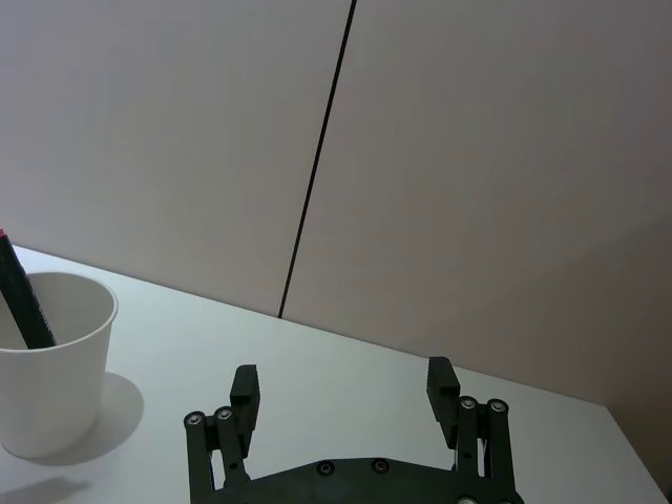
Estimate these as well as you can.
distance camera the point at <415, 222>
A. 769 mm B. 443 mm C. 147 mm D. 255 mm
B
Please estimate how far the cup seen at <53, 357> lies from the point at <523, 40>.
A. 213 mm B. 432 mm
B
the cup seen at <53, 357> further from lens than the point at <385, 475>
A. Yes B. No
A
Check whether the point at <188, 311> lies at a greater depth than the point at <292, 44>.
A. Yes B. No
A
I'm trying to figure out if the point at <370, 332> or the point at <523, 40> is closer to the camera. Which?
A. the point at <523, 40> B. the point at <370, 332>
A
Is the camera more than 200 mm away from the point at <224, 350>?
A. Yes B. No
A
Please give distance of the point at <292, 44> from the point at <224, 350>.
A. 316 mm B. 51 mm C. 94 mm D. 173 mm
A
